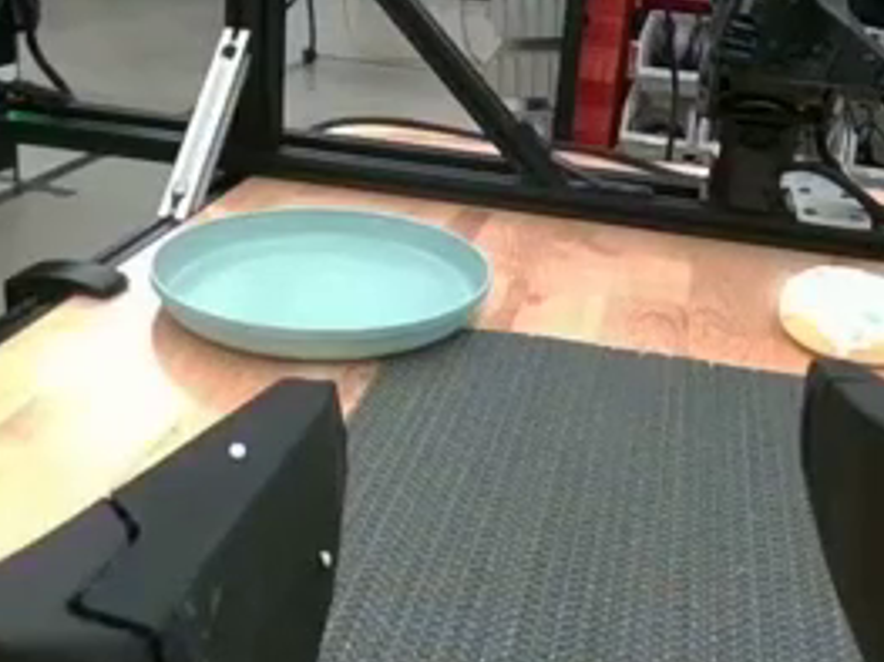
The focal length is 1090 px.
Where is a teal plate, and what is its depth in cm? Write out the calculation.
Position in the image: (300, 280)
Edges: (156, 283), (489, 283)
Apparent size = 489 - 156 = 333 px
Physical size ≈ 17.9 cm
Distance = focal length × physical size / apparent size = 1090 × 17.9 / 333 = 58.6 cm
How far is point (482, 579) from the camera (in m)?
0.378
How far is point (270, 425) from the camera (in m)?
0.088
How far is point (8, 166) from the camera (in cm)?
334.4
